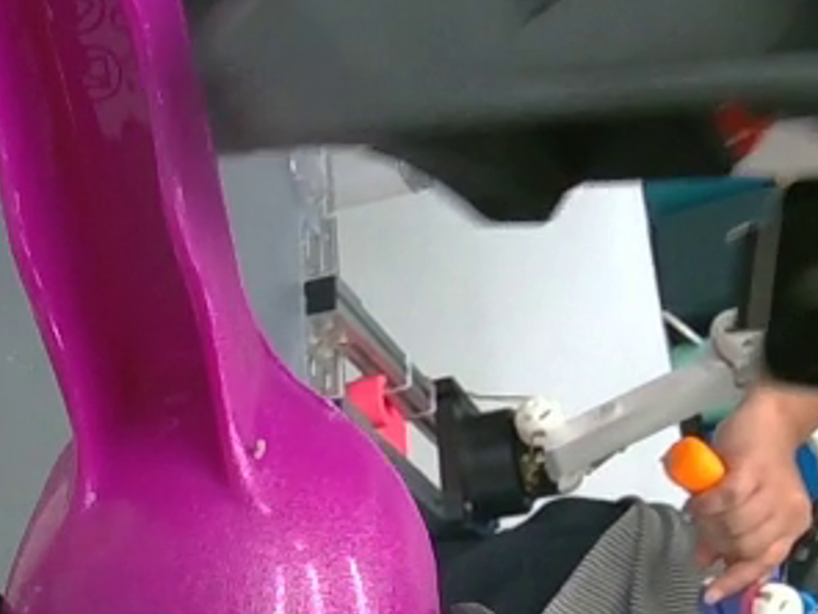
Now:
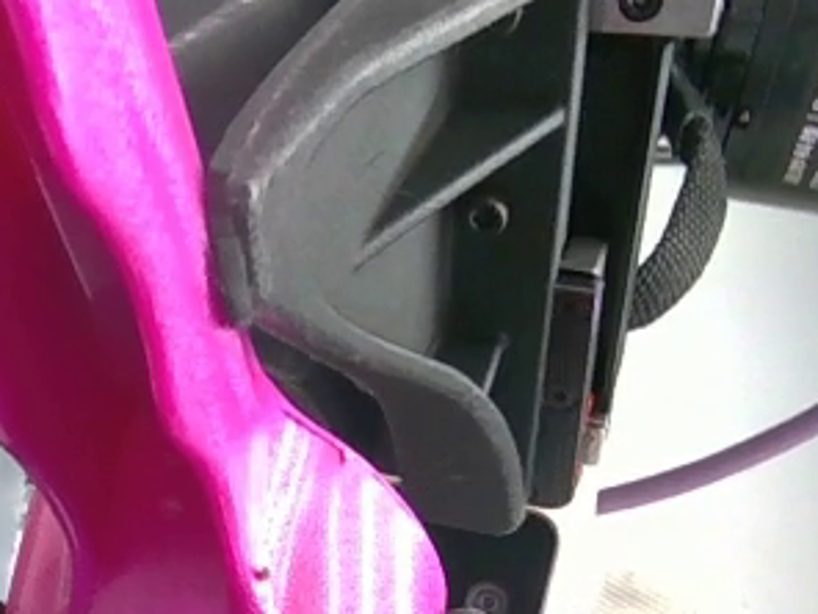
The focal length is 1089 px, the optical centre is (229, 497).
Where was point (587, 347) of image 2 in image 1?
moved
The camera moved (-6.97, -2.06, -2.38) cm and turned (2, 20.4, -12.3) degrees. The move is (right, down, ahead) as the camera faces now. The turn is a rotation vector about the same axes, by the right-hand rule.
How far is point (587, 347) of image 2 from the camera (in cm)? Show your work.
Same point in image 1: it moved, so can't triangulate
Depth ≈ 17.6 cm
